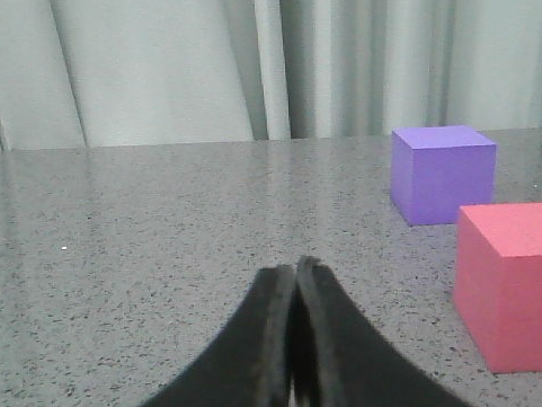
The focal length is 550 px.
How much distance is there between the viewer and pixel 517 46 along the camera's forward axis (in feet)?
2.05

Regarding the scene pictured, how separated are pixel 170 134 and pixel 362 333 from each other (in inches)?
23.43

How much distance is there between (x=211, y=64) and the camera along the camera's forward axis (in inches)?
24.59

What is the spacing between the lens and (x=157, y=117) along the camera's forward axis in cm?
64.9

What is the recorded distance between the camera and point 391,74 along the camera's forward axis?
25.28 inches

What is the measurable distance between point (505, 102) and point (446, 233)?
33.6 cm

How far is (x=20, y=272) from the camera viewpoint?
1.220 feet

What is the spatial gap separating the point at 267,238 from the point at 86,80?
13.98 inches

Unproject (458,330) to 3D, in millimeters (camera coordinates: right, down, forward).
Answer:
(95, 64, 282)

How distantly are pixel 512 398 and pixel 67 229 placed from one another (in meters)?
0.33

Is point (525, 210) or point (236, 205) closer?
point (525, 210)

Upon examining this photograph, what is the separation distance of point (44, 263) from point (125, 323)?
10.8 centimetres

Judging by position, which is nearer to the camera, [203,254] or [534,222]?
[534,222]

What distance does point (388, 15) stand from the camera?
2.041 ft

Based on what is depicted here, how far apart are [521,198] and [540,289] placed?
22.9 cm

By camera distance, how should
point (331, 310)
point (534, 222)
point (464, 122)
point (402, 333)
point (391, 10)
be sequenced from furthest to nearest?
point (464, 122) → point (391, 10) → point (402, 333) → point (534, 222) → point (331, 310)

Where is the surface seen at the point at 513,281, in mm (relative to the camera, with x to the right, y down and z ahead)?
(103, 33, 234)

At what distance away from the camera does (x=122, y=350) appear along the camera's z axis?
0.934 feet

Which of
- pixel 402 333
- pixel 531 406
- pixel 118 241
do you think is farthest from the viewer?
pixel 118 241

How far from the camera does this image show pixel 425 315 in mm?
297

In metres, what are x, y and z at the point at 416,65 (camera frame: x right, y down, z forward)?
(0.169, -0.160, 0.632)

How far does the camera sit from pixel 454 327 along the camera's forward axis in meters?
0.28

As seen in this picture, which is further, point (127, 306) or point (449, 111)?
point (449, 111)
